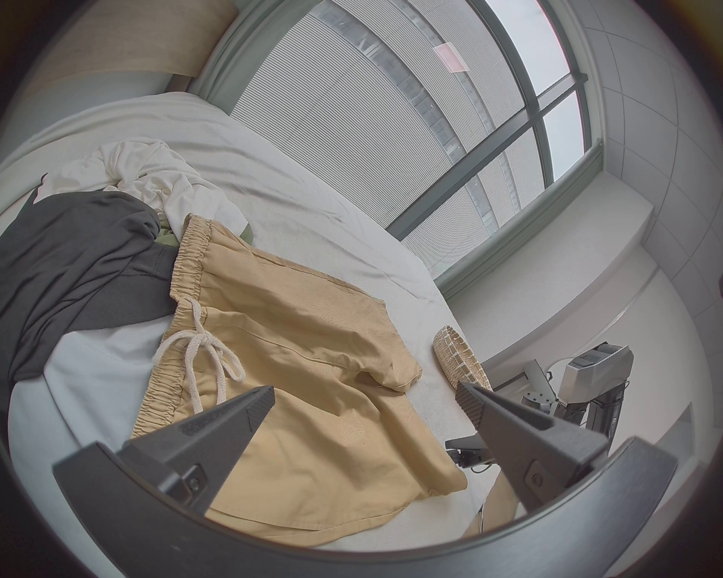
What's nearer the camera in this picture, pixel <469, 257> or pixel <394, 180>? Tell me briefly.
Pixel <394, 180>, by the look of it.

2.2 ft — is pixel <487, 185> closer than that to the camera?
no

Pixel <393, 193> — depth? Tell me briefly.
Somewhere near 4.2 ft.

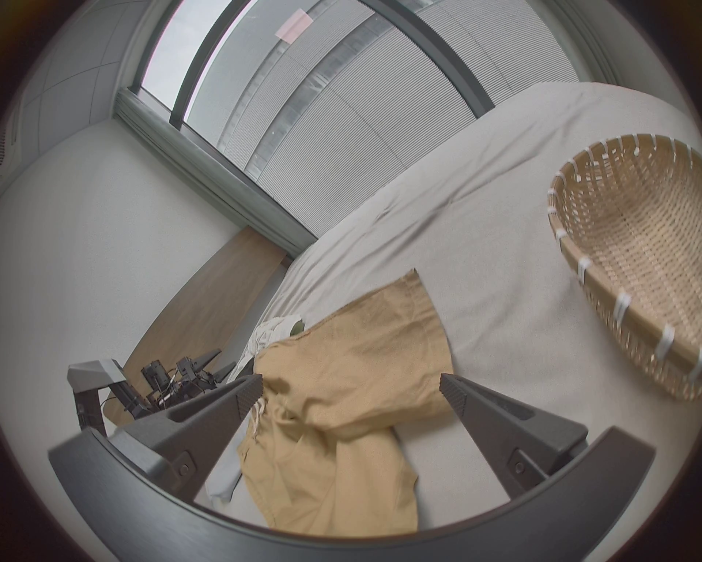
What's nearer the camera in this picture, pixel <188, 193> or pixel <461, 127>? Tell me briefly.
Pixel <461, 127>, by the look of it.

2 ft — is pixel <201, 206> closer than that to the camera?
no

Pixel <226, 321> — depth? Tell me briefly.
Somewhere near 3.1 ft.

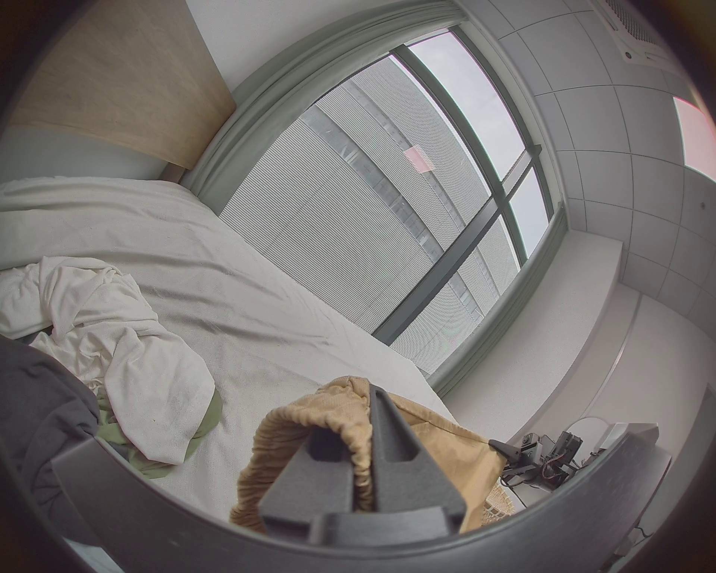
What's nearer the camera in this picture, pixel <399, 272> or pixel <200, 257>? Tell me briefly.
Pixel <200, 257>, by the look of it.

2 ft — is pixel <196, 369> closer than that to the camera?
yes

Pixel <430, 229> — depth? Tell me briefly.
Somewhere near 4.3 ft.

